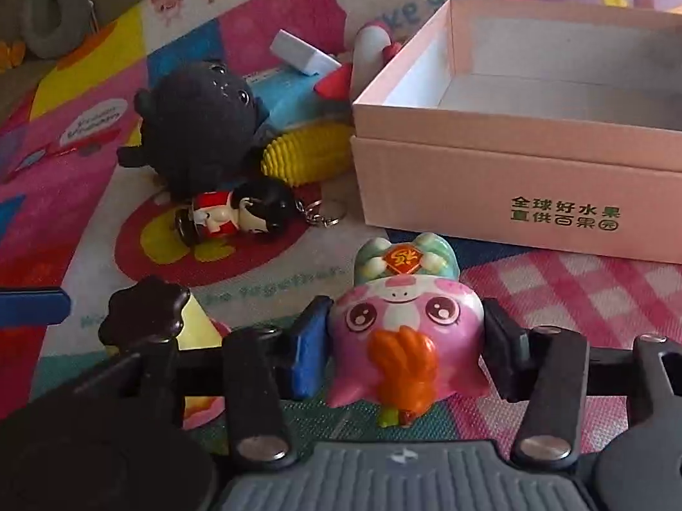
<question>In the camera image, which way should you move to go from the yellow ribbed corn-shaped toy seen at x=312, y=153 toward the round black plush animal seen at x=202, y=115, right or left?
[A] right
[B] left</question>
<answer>[B]</answer>
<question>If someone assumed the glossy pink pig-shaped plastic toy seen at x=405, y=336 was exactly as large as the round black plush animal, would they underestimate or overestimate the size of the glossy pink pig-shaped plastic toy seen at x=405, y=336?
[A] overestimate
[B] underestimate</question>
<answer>[A]</answer>
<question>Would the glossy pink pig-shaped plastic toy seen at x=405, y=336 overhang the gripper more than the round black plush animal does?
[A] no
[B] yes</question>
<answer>[A]</answer>
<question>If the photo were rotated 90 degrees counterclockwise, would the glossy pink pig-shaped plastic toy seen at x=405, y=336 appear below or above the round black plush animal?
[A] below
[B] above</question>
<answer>[B]</answer>
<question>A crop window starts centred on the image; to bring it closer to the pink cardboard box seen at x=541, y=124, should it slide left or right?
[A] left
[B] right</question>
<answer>[B]</answer>
